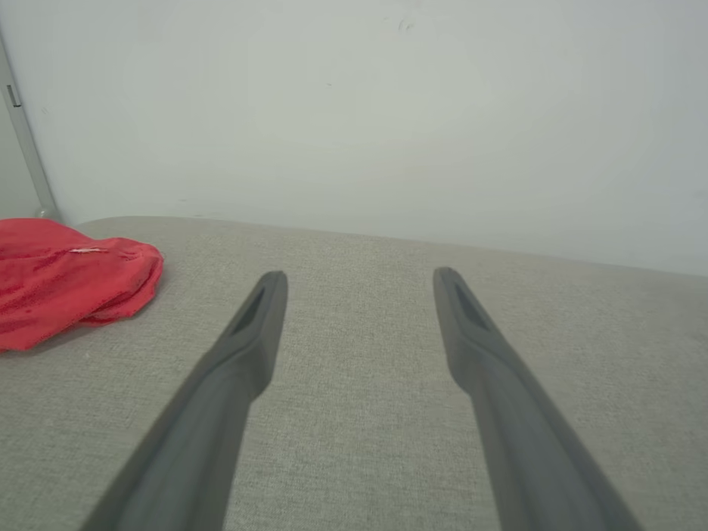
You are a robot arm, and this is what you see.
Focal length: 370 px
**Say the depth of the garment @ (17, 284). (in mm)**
~269 mm

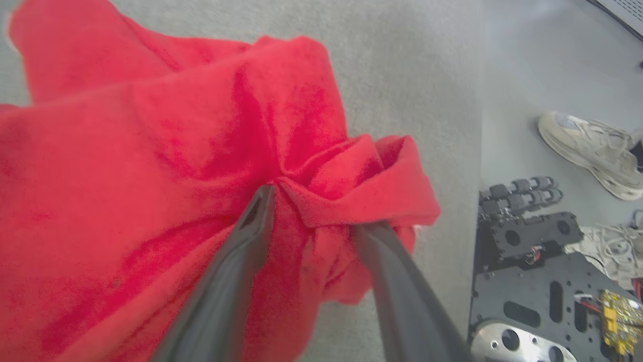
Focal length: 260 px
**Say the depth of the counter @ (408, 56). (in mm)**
~212 mm

